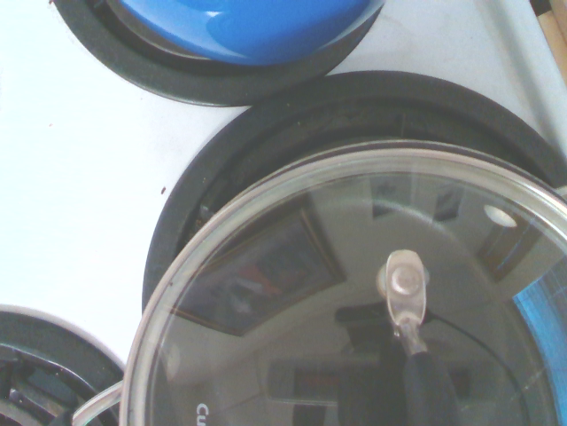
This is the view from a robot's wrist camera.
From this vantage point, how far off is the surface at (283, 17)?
It's 21.3 cm away.
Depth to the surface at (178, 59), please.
It's roughly 27.6 cm from the lens.
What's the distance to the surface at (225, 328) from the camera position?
Around 18.7 cm.
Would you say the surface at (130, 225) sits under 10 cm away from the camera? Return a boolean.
false
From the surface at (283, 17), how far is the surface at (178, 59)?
The distance is about 8.3 cm.
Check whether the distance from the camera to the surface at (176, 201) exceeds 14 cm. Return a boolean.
true
